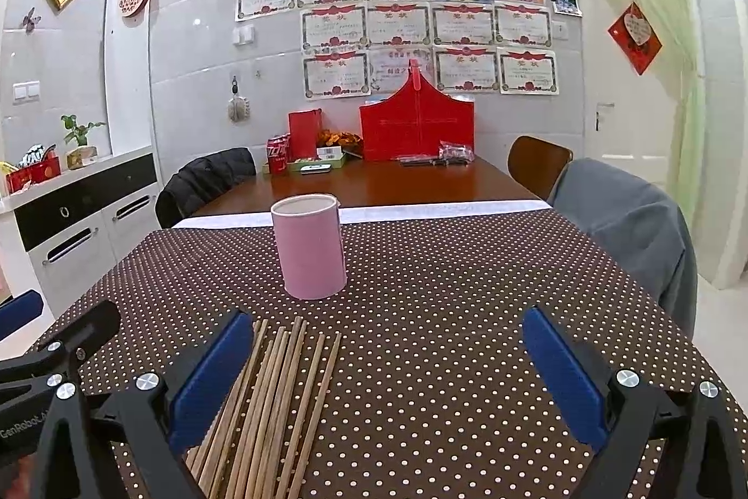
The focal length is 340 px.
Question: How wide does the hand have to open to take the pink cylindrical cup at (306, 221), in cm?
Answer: I'd say 7.7 cm.

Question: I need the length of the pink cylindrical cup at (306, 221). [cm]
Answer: Approximately 13.3 cm.

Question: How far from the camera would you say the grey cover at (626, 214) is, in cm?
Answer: Roughly 49.0 cm from the viewpoint.

